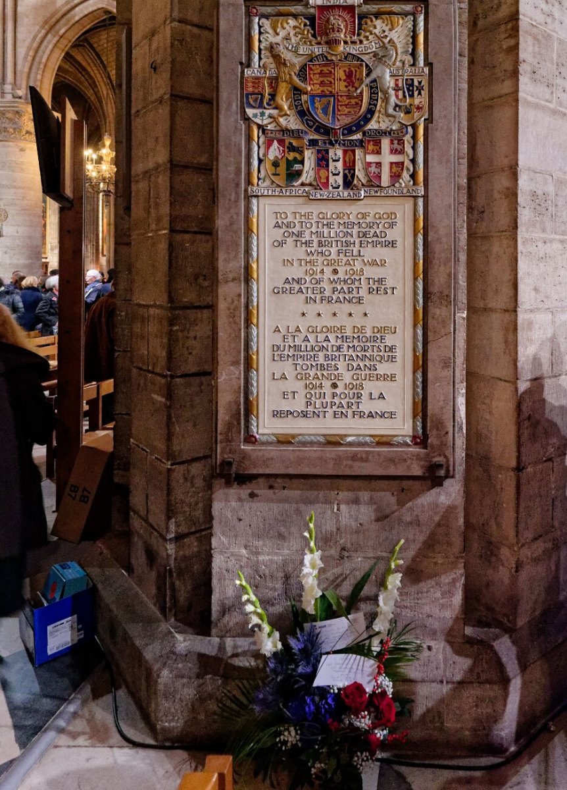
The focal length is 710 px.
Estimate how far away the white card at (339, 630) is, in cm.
268.6
